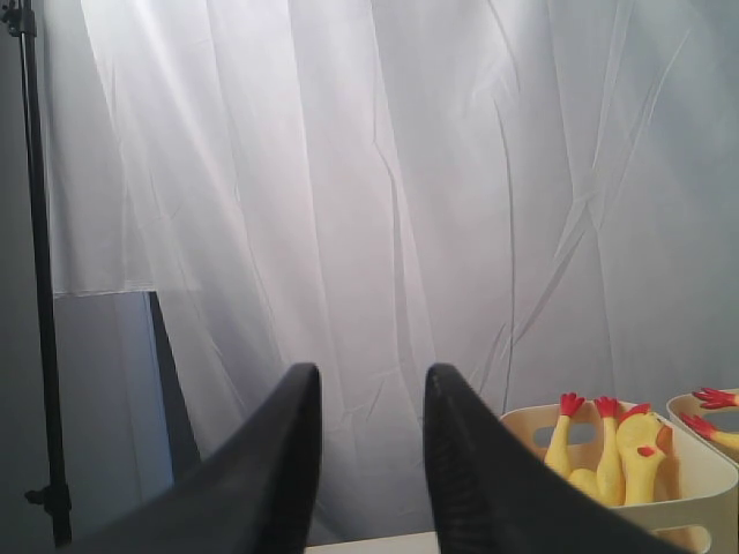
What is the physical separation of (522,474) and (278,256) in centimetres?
79.1

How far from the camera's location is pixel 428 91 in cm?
78.8

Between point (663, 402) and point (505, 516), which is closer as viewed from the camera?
point (505, 516)

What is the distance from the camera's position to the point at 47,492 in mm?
811

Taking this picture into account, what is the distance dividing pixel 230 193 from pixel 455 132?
1.117ft

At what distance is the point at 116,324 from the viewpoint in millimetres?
1071

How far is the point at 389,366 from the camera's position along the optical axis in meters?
0.857

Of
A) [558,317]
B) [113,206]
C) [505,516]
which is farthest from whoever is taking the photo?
[113,206]

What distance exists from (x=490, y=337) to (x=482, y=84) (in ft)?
1.180

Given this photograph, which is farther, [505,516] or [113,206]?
[113,206]

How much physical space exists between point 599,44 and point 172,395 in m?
0.888

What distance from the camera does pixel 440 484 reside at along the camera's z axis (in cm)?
9.9

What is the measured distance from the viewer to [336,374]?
0.872 m

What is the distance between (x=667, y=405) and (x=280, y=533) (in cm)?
75.4

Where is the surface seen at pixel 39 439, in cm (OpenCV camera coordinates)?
(-49.3, 28.4, 86.3)

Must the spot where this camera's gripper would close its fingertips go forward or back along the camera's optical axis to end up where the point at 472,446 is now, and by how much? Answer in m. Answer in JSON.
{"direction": "back", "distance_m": 0.036}

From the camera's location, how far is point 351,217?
2.710ft

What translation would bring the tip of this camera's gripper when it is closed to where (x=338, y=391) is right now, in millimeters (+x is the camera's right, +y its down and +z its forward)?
(-46, 187, 758)

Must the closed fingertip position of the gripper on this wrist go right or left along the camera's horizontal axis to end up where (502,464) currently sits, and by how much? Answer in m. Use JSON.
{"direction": "right", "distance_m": 0.017}

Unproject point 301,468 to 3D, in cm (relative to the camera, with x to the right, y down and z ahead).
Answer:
(-1.1, 3.5, 9.3)

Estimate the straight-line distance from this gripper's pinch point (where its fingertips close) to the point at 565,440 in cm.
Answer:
62.4

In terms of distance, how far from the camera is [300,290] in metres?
0.855

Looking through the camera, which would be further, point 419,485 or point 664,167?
point 419,485

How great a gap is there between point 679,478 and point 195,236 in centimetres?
70.5

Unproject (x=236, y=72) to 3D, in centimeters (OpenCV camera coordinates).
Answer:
(-18.9, -25.6, 82.0)

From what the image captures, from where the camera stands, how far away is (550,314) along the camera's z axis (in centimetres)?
82.5

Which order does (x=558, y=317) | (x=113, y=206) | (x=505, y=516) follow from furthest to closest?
(x=113, y=206) → (x=558, y=317) → (x=505, y=516)
